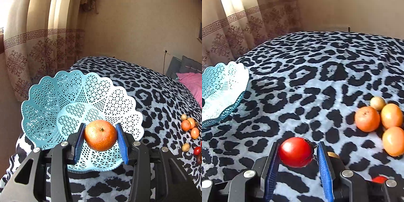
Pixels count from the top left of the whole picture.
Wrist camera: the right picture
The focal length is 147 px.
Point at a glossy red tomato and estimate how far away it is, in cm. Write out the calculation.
Pixel: (296, 151)
Opposite edges: (295, 136), (295, 167)
Apparent size = 167 − 136 = 31 px
Physical size ≈ 2.5 cm
Distance = focal length × physical size ÷ apparent size = 147 × 2.5 ÷ 31 = 11.9 cm
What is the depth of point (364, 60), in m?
0.335
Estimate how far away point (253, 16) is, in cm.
91.7
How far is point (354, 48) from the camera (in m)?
0.392
